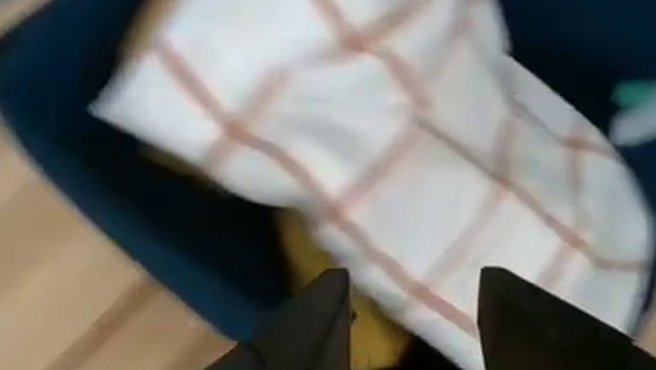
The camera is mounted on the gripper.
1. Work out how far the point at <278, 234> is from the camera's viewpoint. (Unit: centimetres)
37.1
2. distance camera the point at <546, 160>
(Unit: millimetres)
344
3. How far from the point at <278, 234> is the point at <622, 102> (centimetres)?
25.1
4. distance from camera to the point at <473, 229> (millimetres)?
314
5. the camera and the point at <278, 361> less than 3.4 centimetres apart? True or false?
false
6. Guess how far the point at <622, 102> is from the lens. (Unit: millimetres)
396
